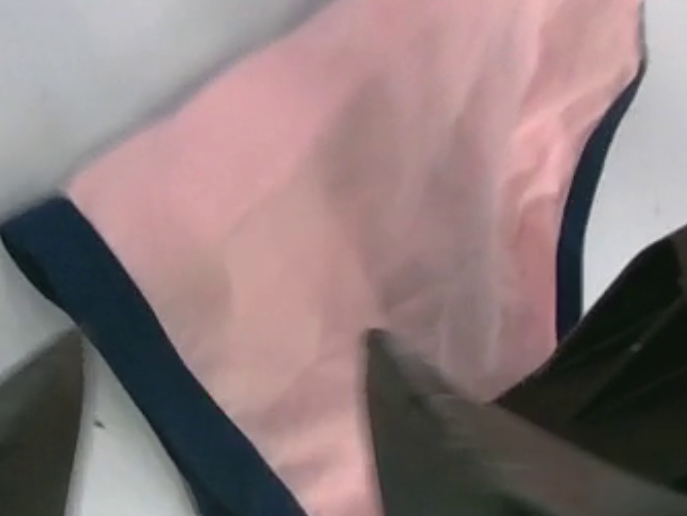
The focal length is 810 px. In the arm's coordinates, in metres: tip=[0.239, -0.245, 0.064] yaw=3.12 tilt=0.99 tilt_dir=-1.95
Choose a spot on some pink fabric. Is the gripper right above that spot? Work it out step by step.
Pink fabric: pixel (370, 176)
Where the gripper would land: (117, 333)
Gap right in the picture ≈ 0.082 m
Gap up in the picture ≈ 0.044 m
Picture right, in the arm's axes = (cos(yaw), sin(yaw)) = (cos(3.12), sin(3.12)) = (-1.000, 0.022)
Picture up, in the arm's axes = (-sin(yaw), cos(yaw)) = (-0.022, -1.000)
Move = gap right × picture right + gap up × picture up = 0.082 × (-1.000, 0.022) + 0.044 × (-0.022, -1.000) = (-0.083, -0.042) m
Goal = tip + move = (0.239, -0.245) + (-0.083, -0.042) = (0.156, -0.287) m
Distance to move = √((-0.083)² + (-0.042)²) = 0.093 m
Lined up (within 0.02 m)? 0.093 ≥ 0.02, so no
